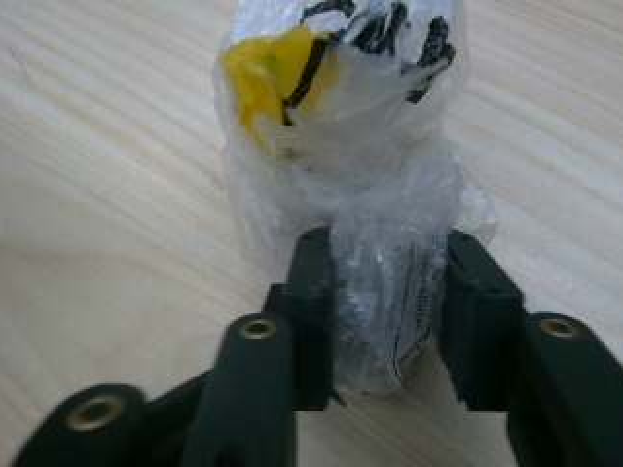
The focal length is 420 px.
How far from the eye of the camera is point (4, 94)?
155 mm

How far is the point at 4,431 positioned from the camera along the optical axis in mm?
114

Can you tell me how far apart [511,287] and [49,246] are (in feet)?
0.420

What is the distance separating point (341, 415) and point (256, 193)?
0.195 feet

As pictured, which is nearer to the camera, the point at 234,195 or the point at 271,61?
the point at 271,61

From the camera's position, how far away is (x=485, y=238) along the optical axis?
0.113 metres

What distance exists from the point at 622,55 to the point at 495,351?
12.8 centimetres

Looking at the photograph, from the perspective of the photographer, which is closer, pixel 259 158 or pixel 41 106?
pixel 259 158

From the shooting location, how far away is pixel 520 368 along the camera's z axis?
0.067 meters

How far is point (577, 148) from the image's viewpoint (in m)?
0.126

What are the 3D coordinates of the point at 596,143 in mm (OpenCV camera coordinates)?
(90, -29, 126)

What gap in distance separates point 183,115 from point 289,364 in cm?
10.8

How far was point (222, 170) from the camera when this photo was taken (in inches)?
5.26

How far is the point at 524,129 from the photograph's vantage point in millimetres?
130

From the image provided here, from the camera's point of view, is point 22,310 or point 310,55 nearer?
point 310,55

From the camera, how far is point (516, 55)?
14.0 cm

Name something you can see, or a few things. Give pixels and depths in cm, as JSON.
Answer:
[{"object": "crumpled plastic wrapper", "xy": [363, 146], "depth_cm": 8.4}]

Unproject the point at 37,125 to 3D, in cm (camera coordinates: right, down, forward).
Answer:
(-9.1, -3.6, 14.9)
